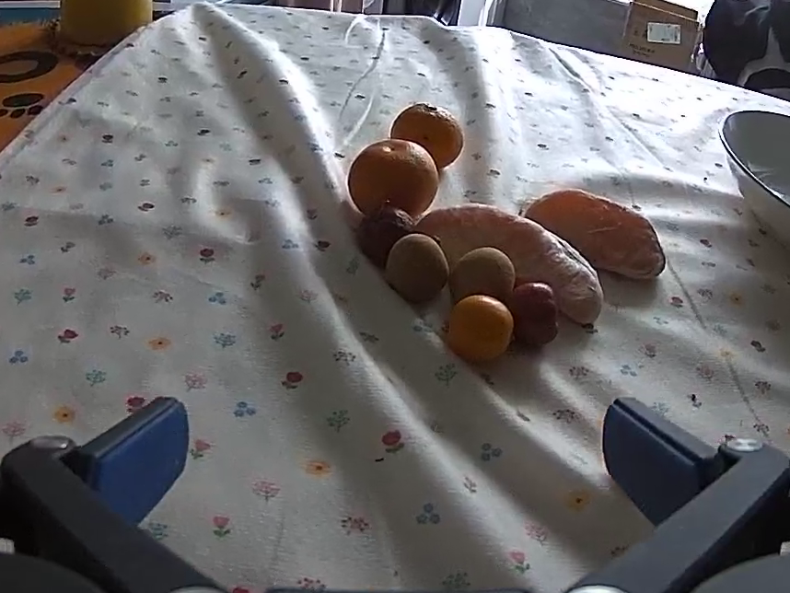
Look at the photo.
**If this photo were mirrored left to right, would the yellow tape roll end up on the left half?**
No

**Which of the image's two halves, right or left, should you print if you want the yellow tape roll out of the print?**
Right

